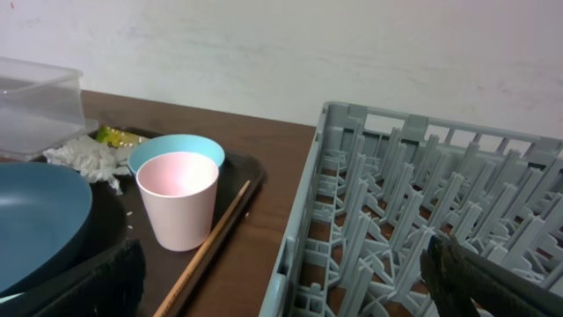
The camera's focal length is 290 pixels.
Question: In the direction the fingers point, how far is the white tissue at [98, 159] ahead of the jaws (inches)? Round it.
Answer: 10

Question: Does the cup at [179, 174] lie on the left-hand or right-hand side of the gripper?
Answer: left

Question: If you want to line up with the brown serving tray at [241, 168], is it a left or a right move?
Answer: left

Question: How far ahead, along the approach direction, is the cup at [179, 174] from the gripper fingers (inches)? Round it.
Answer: 8

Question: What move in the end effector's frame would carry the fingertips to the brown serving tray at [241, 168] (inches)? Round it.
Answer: 2 left / 5 down / 12 forward

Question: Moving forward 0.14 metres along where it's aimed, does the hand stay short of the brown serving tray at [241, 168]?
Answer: yes

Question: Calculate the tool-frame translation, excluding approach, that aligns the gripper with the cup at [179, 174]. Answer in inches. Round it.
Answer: 4 left / 3 down

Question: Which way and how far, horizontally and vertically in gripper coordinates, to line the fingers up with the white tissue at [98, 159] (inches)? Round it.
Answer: 9 left / 3 down

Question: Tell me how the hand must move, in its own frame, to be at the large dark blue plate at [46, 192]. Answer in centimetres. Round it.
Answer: 27 left / 10 down / 20 forward

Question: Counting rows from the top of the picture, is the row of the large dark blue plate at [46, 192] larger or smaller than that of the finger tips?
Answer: smaller

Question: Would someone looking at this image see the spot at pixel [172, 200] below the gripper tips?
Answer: no

